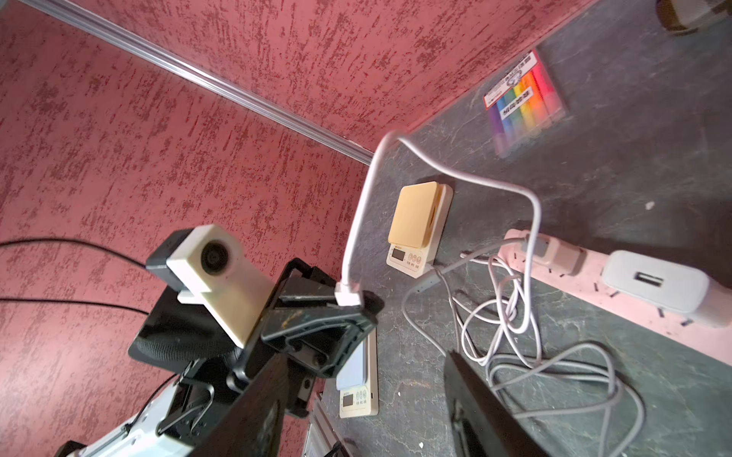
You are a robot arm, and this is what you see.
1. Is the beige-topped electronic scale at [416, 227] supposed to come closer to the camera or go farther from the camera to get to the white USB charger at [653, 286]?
closer
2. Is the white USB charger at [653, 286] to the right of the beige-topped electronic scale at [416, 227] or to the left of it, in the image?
right
